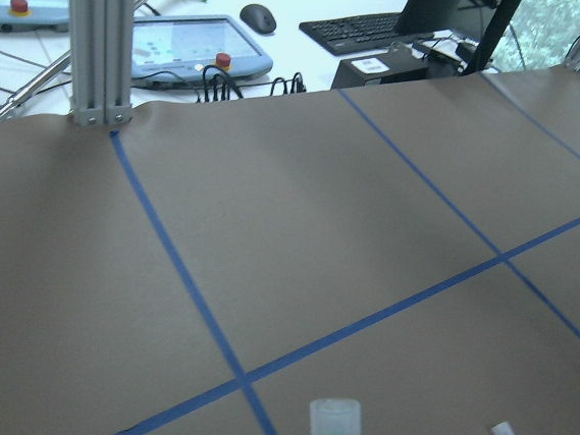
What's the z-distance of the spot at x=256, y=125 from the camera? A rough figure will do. Maybe 62 centimeters.
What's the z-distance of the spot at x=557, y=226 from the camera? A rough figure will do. Maybe 64 centimeters.
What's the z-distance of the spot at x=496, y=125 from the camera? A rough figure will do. Maybe 78 centimeters.
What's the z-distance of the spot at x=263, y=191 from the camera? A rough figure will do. Maybe 55 centimeters.
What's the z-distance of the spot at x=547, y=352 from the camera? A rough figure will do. Maybe 49 centimeters.
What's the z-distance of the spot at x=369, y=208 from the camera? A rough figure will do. Maybe 57 centimeters.
